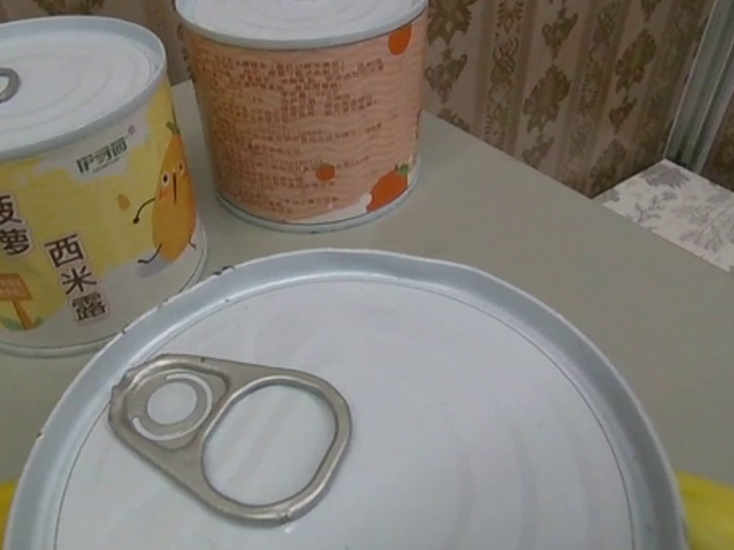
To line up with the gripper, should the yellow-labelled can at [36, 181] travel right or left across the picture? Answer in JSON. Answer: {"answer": "right"}
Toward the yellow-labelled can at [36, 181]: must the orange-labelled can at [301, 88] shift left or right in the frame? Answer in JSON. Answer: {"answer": "left"}
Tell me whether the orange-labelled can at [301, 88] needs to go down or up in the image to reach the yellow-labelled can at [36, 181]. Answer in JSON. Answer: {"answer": "down"}
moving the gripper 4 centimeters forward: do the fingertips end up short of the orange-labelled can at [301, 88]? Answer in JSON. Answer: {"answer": true}
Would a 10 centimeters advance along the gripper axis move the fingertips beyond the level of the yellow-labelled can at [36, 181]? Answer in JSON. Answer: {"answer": true}
